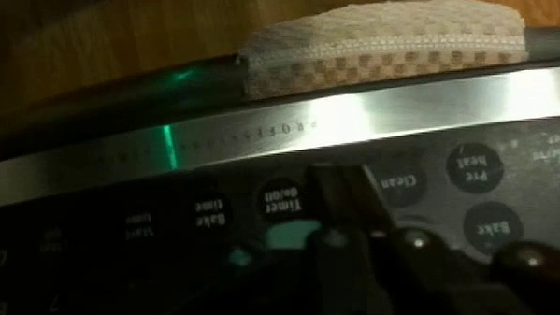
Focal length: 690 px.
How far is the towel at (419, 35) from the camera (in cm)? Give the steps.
Actual size ≈ 15.8 cm
Edge pixels: (242, 61), (524, 20)
Size in pixels = √((524 - 242)² + (61 - 20)²) = 285 px
Depth = focal length × actual size / size in pixels = 690 × 15.8 / 285 = 38.3 cm
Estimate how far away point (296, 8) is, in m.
1.09
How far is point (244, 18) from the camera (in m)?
1.10
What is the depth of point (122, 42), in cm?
112.2
